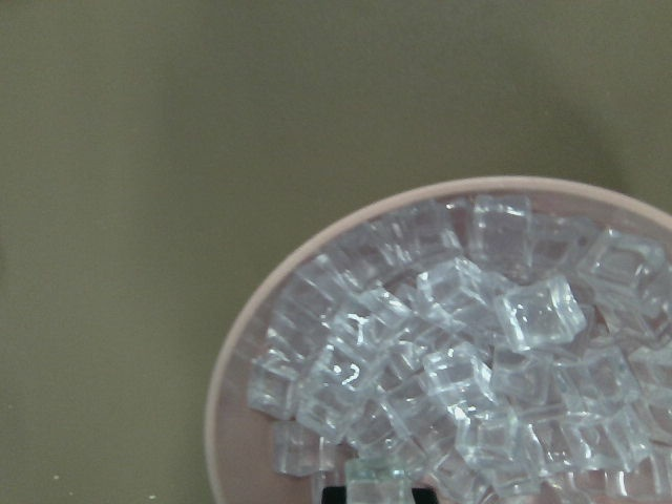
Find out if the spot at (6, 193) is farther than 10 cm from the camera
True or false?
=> true
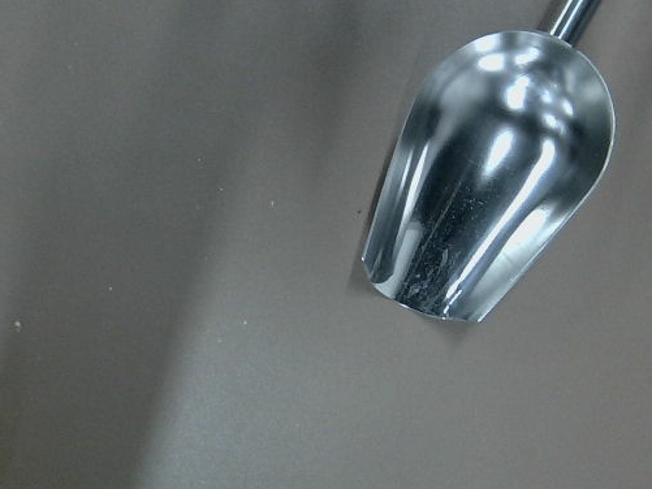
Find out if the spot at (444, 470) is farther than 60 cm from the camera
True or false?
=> false
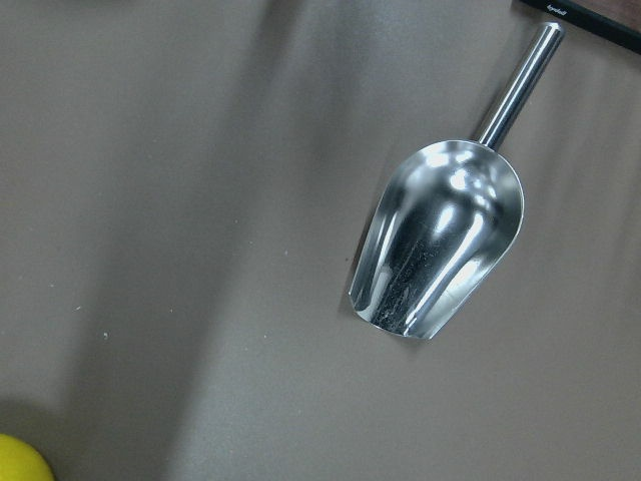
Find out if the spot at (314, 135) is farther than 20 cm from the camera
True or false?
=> true
